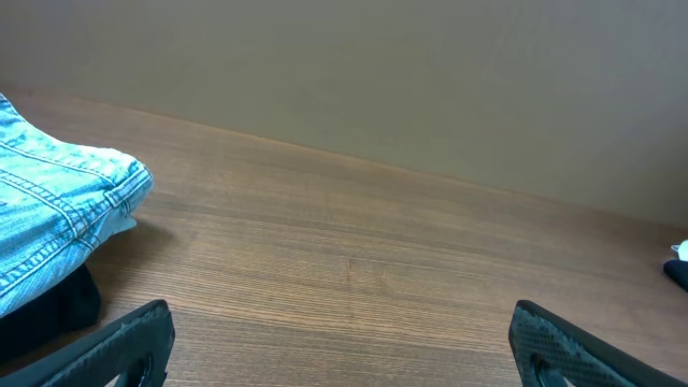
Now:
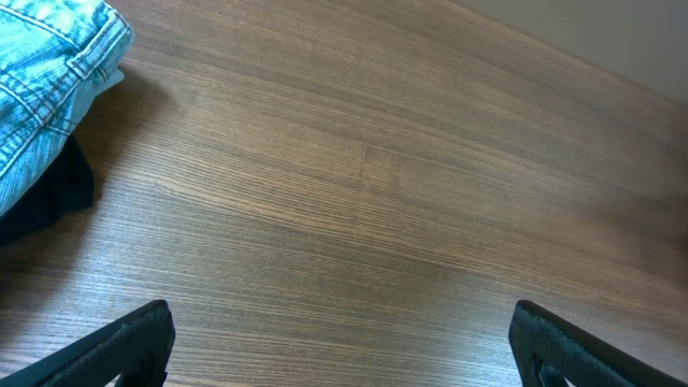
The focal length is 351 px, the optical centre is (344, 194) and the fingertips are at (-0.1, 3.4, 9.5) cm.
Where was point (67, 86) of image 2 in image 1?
[101, 210]
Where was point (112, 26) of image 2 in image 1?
[140, 173]
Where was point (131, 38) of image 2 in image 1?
[151, 184]
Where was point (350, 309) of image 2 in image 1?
out of view
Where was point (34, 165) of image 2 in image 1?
[63, 266]
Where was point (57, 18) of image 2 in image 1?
[103, 168]
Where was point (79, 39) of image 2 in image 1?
[116, 179]
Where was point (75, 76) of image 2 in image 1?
[109, 204]
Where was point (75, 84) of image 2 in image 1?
[107, 209]
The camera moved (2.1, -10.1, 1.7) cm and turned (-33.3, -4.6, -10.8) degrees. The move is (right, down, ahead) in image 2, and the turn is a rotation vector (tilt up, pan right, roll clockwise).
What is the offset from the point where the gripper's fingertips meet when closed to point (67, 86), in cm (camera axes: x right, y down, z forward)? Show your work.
Same point in image 1: (101, 210)
Lens distortion: small
With the camera's turn undone = (101, 210) rotated by (33.3, 4.6, 10.8) degrees = (120, -62)
Shift in y = -62 - 86 = -148 px
Pixels from centre = -62 - 194 = -256 px
Depth = (focal length * move down - pixels from centre * move ahead) / shift = (351 * (-10.1) - (-256) * 1.7) / (-148) = (-3545.1 - (-435.2)) / (-148) = -3109.9 / (-148) = 21.0 cm
Right of the camera ~ -16.9 cm
Down from the camera ~ -6.6 cm
Offset = (right, down, depth) - fingertips = (-16.9, -6.6, 21.0) - (-0.1, 3.4, 9.5) = (-16.8, -10.0, 11.5) cm
Is that point where the fingertips would close? no
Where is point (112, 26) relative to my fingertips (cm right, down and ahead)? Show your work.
Same point in image 1: (140, 173)
Lens distortion: small
With the camera's turn undone = (140, 173) rotated by (33.3, 4.6, 10.8) degrees = (158, -109)
Shift in y = -109 - 26 = -135 px
Pixels from centre = -109 - 194 = -303 px
Depth = (focal length * move down - pixels from centre * move ahead) / shift = (351 * (-10.1) - (-303) * 1.7) / (-135) = (-3545.1 - (-515.1)) / (-135) = -3030 / (-135) = 22.4 cm
Right of the camera ~ -15.1 cm
Down from the camera ~ -11.0 cm
Offset = (right, down, depth) - fingertips = (-15.1, -11.0, 22.4) - (-0.1, 3.4, 9.5) = (-15.0, -14.4, 12.9) cm
Is that point where the fingertips would close? no
